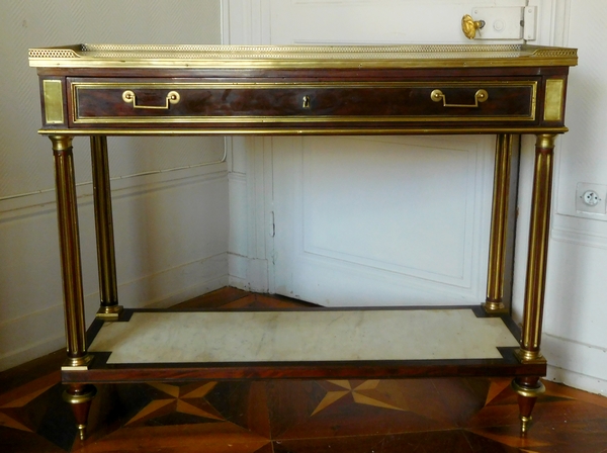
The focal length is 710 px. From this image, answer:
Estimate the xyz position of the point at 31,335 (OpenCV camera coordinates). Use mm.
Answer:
(-812, 325, 2111)

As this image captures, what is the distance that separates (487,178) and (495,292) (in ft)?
1.10

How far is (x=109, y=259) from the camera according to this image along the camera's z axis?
1993 millimetres

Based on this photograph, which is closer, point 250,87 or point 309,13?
point 250,87

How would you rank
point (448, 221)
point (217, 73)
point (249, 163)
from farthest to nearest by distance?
1. point (249, 163)
2. point (448, 221)
3. point (217, 73)

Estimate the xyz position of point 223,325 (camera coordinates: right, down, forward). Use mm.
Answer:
(-219, 269, 1927)

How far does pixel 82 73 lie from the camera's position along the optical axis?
4.83 feet

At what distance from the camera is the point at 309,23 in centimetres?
228

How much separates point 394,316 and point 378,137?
0.61 metres

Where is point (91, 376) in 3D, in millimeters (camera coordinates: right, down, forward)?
(-507, 359, 1688)

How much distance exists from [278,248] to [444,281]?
0.64 meters

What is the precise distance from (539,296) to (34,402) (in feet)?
4.36

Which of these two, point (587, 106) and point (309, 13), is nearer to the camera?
point (587, 106)

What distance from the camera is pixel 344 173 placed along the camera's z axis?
7.68 ft

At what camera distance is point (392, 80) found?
4.92 feet

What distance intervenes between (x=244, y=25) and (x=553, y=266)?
1290 millimetres

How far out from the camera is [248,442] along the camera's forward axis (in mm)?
1712

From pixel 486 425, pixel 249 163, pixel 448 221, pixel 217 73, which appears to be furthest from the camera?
pixel 249 163

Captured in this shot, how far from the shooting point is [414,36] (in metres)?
2.09

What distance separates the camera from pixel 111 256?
1994 millimetres

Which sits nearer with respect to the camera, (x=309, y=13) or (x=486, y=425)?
(x=486, y=425)

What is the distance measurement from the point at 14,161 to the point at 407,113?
1.14 m

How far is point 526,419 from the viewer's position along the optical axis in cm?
175
